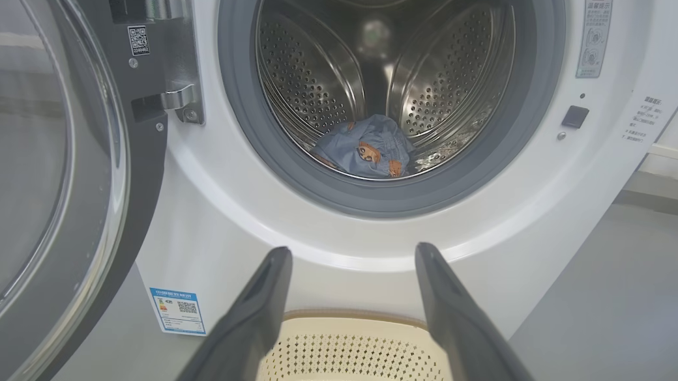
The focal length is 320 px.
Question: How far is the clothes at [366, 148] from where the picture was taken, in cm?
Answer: around 47.3 centimetres

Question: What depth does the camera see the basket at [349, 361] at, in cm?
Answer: around 48.3 centimetres

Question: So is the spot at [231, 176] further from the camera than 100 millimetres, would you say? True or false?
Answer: true

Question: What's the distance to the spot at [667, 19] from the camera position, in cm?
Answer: around 24.1 centimetres

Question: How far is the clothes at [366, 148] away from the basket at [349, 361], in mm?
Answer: around 327 millimetres

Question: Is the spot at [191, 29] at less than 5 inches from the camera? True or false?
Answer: false

